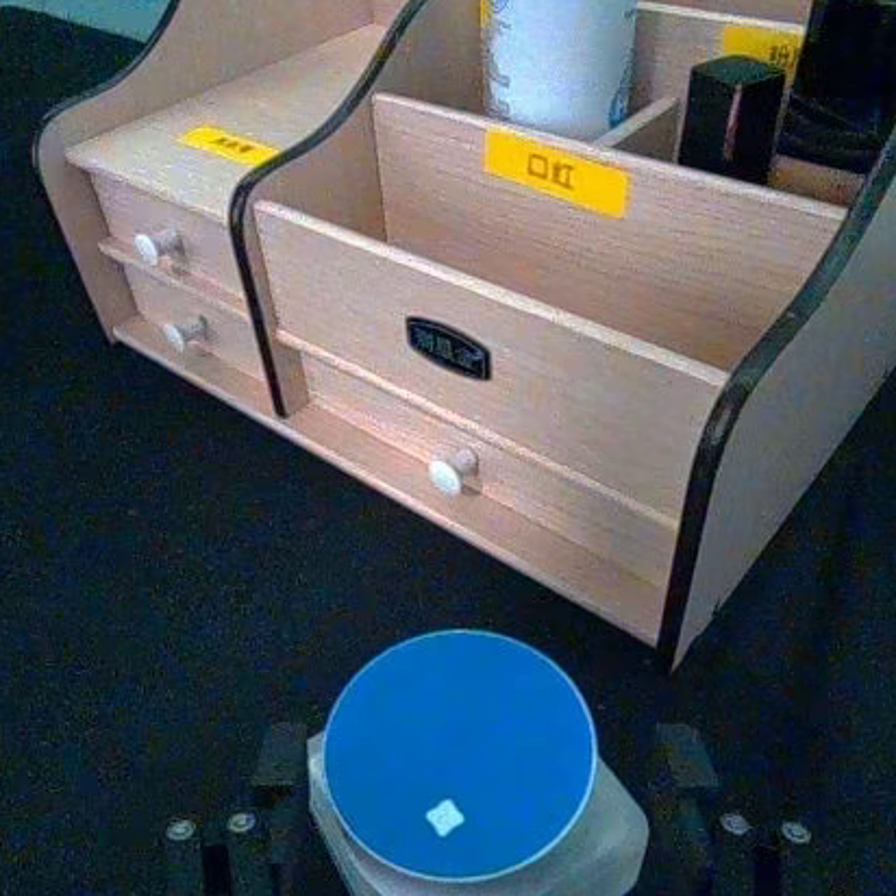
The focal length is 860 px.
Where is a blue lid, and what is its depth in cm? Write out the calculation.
Location: (457, 736)
Edges: (325, 755), (594, 755)
Span in the image = 594 − 325 = 269 px
Physical span ≈ 5.1 cm
Distance = focal length × physical span / span in the image = 860 × 5.1 / 269 = 16.3 cm
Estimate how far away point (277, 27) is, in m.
0.369
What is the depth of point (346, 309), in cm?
26.1
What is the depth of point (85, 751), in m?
0.233
